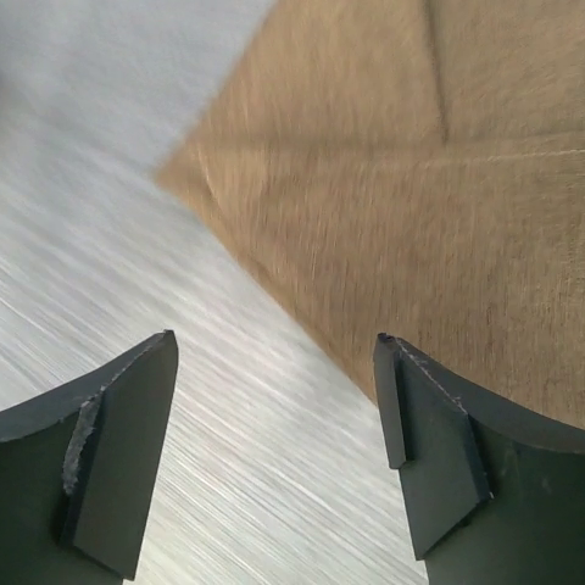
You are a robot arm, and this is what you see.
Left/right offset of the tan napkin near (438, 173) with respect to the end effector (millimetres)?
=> Seen from the wrist camera, the tan napkin near (438, 173) is offset from the fingertips by 68 mm to the right.
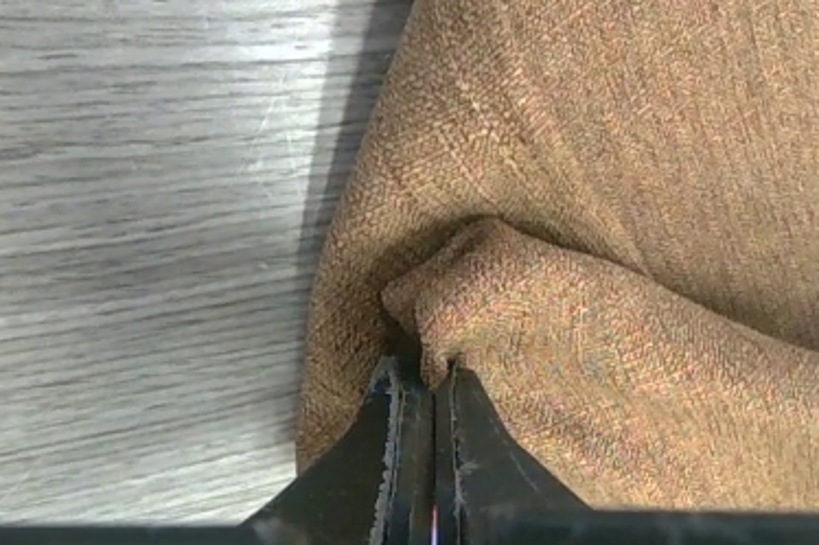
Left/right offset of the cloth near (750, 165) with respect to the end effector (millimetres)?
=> Seen from the wrist camera, the cloth near (750, 165) is offset from the fingertips by 68 mm to the right.
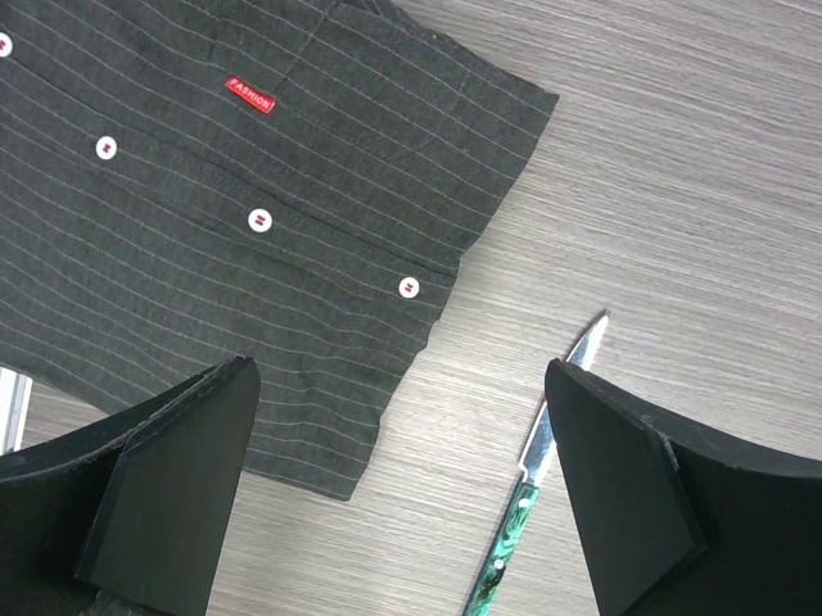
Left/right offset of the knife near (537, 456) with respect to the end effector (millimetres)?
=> Seen from the wrist camera, the knife near (537, 456) is offset from the fingertips by 85 mm to the right.
